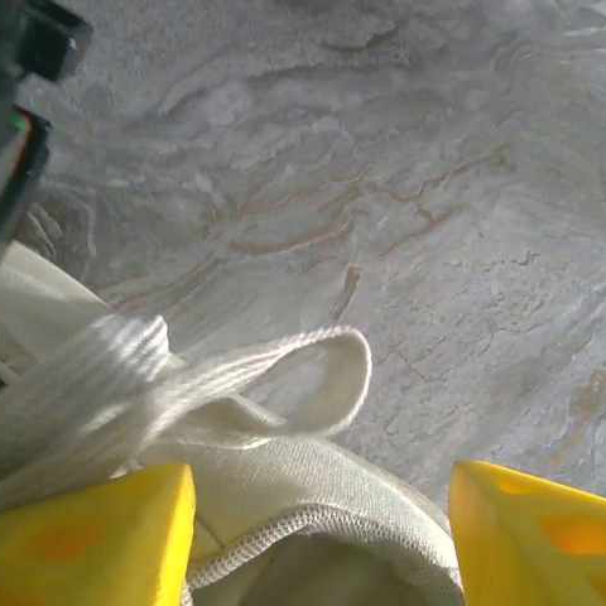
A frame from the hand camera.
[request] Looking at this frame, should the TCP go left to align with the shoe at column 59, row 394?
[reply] Yes.
